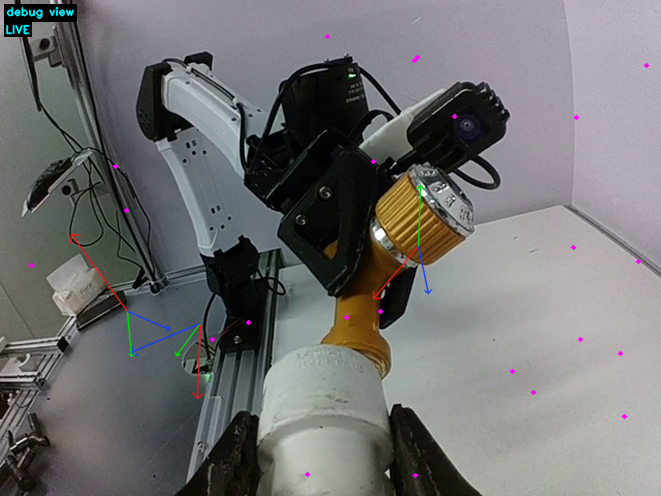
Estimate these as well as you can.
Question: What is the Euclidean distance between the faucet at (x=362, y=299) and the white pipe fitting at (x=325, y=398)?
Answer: About 7 cm.

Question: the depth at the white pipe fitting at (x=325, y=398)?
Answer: About 8 cm.

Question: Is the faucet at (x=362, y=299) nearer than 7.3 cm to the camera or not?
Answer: No.

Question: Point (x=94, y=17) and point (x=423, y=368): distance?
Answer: About 89 cm.

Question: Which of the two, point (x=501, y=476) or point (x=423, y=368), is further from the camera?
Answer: Point (x=423, y=368).

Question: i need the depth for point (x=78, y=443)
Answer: About 41 cm.

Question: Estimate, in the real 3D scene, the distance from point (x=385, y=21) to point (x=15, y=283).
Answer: About 177 cm.

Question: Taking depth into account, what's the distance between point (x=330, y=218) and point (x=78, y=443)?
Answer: About 56 cm.

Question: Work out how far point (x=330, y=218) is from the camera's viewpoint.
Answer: About 19 cm.

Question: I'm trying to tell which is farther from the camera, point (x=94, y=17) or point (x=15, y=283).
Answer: Point (x=15, y=283).

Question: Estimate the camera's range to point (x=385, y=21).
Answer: About 58 cm.

